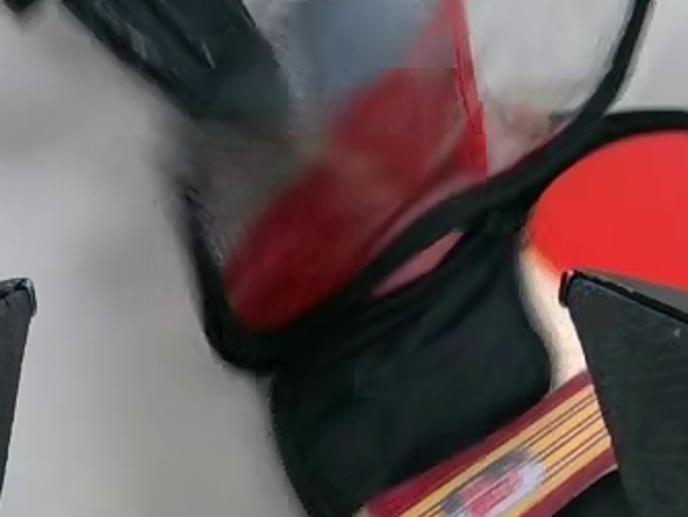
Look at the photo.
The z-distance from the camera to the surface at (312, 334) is 25 cm.
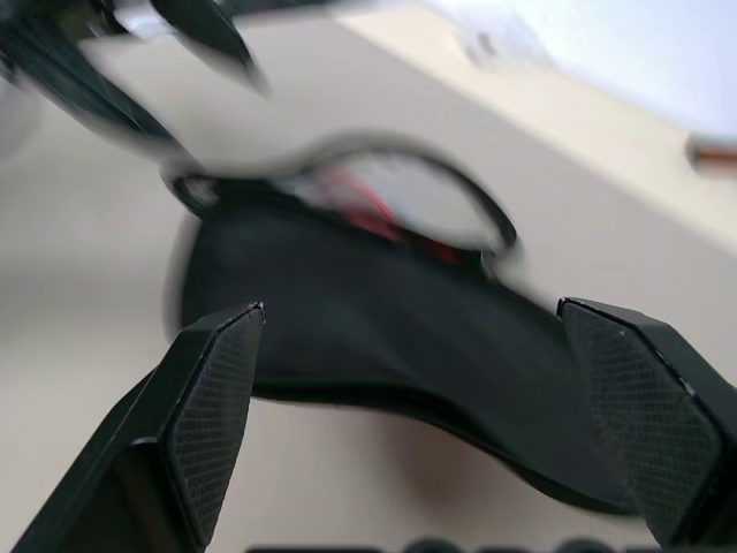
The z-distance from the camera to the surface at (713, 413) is 6 cm.
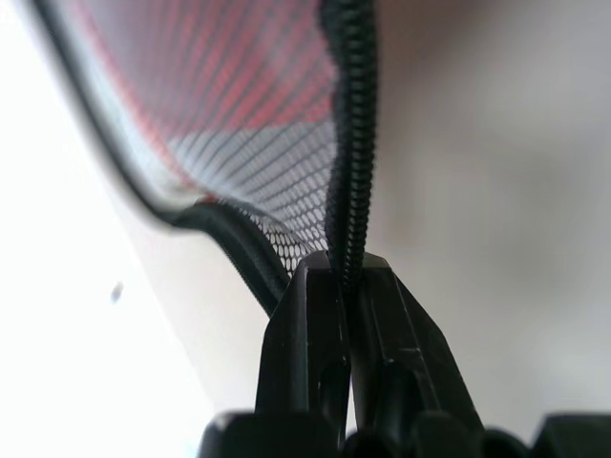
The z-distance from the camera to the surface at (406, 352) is 6 cm.
